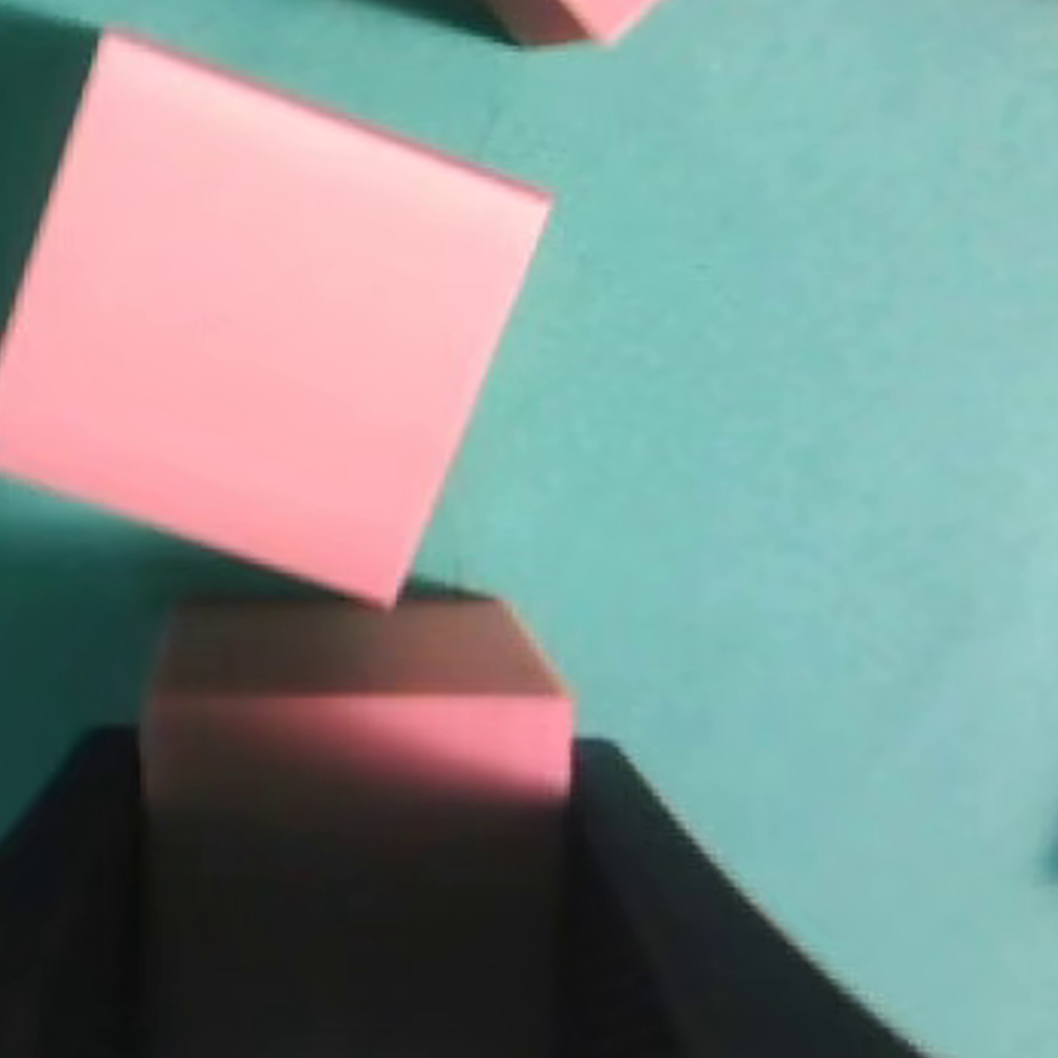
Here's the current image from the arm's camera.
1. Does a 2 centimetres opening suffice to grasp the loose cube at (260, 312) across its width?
No.
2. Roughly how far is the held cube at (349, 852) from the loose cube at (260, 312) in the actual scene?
3.8 centimetres.
